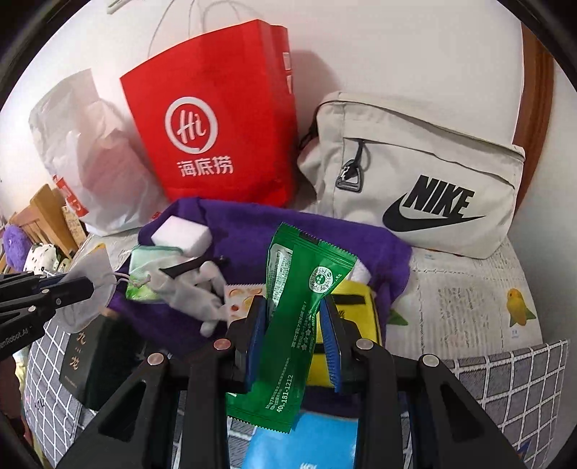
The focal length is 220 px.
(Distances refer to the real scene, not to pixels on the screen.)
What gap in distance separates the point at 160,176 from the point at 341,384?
0.388m

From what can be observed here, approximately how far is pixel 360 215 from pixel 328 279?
6.23 inches

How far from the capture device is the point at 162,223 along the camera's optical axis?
301 millimetres

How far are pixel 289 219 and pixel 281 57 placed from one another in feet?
0.719

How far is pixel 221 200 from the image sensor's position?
314mm

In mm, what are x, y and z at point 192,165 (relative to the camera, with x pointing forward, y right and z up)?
(286, -148, 117)

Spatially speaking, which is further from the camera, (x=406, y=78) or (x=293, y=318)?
(x=406, y=78)

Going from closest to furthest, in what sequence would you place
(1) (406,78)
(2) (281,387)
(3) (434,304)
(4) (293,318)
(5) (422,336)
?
(2) (281,387), (4) (293,318), (5) (422,336), (3) (434,304), (1) (406,78)

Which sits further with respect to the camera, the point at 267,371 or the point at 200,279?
the point at 200,279

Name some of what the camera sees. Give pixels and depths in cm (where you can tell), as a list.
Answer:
- white glove (197,289): 20.4 cm
- green foil packet (299,299): 12.1 cm
- dark green tin (87,357)
- beige Nike bag (418,180): 21.5 cm

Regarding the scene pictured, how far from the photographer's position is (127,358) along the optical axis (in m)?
0.176

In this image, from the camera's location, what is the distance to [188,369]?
0.218ft

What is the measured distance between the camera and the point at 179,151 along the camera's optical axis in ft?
0.885

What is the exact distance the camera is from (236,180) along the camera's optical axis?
0.293 m

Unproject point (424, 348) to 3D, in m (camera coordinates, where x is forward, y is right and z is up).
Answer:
(0.183, 0.137, -0.107)

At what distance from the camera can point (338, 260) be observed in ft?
0.424

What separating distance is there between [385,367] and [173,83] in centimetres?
32.8

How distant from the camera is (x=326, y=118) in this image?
24.3 cm
